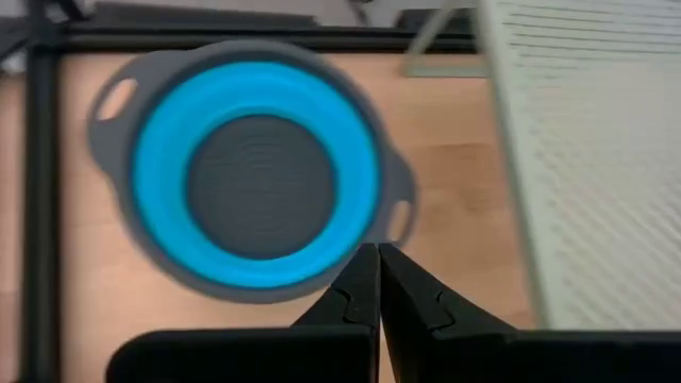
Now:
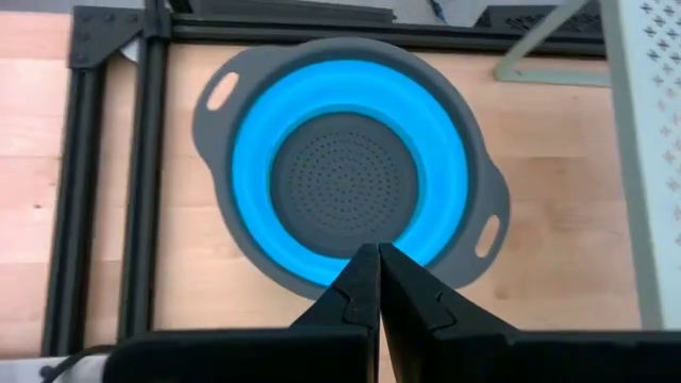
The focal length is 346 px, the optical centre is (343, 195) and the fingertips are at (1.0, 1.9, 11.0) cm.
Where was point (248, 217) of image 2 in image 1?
[160, 229]
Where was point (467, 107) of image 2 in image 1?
[370, 103]
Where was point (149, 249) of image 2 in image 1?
[51, 275]
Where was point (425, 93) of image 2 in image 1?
[330, 91]
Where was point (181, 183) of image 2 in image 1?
[85, 201]
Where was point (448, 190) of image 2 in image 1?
[361, 183]
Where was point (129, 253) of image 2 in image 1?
[27, 282]
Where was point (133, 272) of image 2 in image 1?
[34, 301]
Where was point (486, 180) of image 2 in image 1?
[392, 170]
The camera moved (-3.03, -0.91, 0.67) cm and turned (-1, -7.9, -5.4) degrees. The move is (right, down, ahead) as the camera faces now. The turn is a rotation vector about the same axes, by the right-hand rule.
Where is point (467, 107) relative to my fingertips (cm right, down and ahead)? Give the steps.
In image 1: (370, 103)
Lens distortion: small
Without the rotation = (370, 103) rotated by (1, 7.9, 5.4) degrees = (428, 100)
Parallax in x = 428 - 467 = -39 px
Pixels from centre = 428 - 343 = 85 px
Depth = (focal length × move right - pixels from centre × move ahead) / parallax = (346 × (-3.03) - 85 × 0.67) / (-39) = (-1048.38 - 56.95) / (-39) = -1105.33 / (-39) = 28.3 cm
Right of the camera = (x - centre x) × depth / focal length = (467 - 343) × 28.3 / 346 = 10.1 cm
Down from the camera = (y - centre y) × depth / focal length = (107 - 195) × 28.3 / 346 = -7.2 cm
From the fingertips = (right, down, depth) - fingertips = (10.1, -7.2, 28.3) - (1.0, 1.9, 11.0) = (9.1, -9.1, 17.3) cm
Between the fingers? no
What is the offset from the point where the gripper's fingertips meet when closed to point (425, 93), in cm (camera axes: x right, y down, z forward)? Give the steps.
In image 1: (330, 91)
Lens distortion: small
Without the rotation = (330, 91) rotated by (1, 7.9, 5.4) degrees = (388, 85)
Parallax in x = 388 - 425 = -37 px
Pixels from centre = 388 - 343 = 45 px
Depth = (focal length × move right - pixels from centre × move ahead) / parallax = (346 × (-3.03) - 45 × 0.67) / (-37) = (-1048.38 - 30.15) / (-37) = -1078.53 / (-37) = 29.1 cm
Right of the camera = (x - centre x) × depth / focal length = (425 - 343) × 29.1 / 346 = 6.9 cm
Down from the camera = (y - centre y) × depth / focal length = (93 - 195) × 29.1 / 346 = -8.6 cm
From the fingertips = (right, down, depth) - fingertips = (6.9, -8.6, 29.1) - (1.0, 1.9, 11.0) = (5.9, -10.5, 18.1) cm
Between the fingers? no
